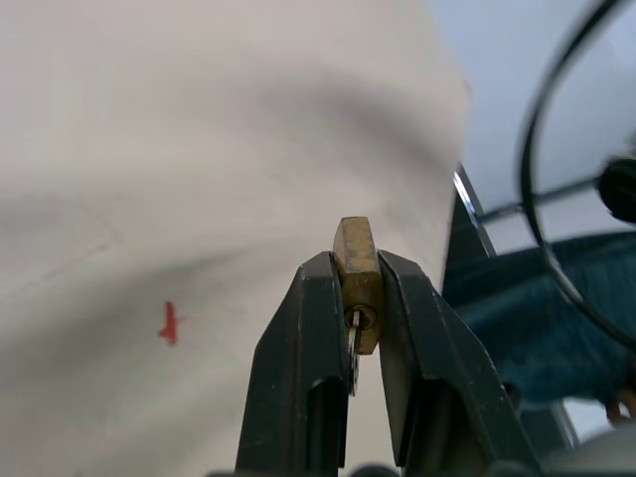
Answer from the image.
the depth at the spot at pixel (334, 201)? 9.1 inches
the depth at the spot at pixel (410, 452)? 2.6 inches
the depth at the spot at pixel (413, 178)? 12.8 inches
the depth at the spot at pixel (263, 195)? 7.4 inches
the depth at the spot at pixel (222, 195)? 6.7 inches
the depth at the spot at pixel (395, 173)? 11.9 inches
